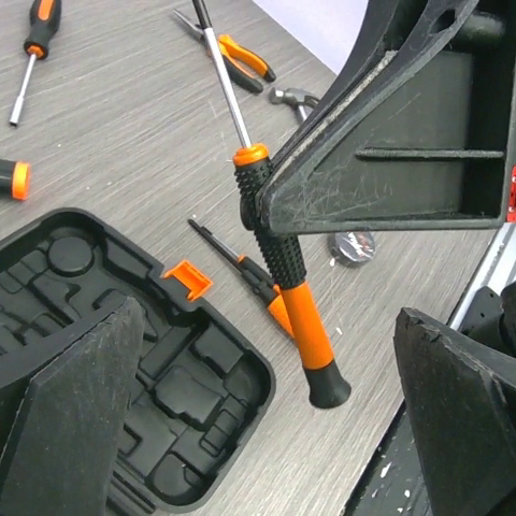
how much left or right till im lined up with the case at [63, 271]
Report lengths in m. Left: 0.177 meters
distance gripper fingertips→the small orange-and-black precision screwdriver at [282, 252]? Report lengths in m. ~0.021 meters
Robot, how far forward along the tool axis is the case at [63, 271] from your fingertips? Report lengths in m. ~0.163 meters
